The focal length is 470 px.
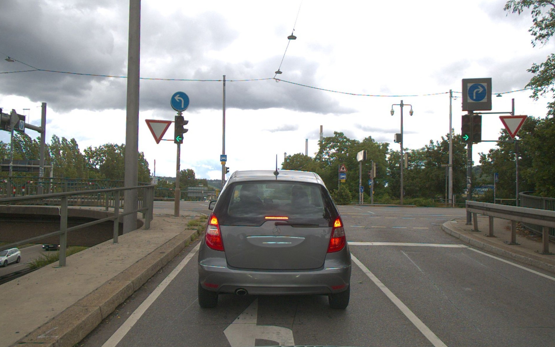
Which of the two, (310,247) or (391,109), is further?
(391,109)

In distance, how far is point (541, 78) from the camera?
65.1 feet

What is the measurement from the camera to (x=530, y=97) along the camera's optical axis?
20.1 metres

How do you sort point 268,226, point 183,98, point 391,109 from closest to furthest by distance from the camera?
point 268,226 < point 183,98 < point 391,109

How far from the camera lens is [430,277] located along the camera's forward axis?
7.32m

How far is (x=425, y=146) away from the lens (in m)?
51.1

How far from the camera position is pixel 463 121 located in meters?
15.3

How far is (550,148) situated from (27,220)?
1909 cm

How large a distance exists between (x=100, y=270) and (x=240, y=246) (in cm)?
257

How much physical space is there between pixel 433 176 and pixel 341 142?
25.9 meters

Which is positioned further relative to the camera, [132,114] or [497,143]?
[497,143]

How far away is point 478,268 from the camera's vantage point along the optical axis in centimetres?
812

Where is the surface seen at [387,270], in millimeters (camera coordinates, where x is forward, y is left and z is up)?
(7822, -1822, -1530)

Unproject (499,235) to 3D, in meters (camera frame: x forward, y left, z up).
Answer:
(12.02, -5.67, -1.51)

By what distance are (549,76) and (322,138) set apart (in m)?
57.3

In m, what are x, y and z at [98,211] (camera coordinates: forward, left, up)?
(15.84, 5.99, -1.22)

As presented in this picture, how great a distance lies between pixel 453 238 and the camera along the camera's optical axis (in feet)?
41.5

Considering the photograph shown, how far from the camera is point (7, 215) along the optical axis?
17.0 meters

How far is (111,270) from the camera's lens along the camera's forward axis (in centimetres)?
644

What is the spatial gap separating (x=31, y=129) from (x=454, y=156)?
39.9 meters

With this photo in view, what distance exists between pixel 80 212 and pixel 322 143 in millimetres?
62677

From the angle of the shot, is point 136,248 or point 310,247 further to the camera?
point 136,248

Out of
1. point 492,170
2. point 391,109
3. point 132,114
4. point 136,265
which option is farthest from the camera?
point 492,170
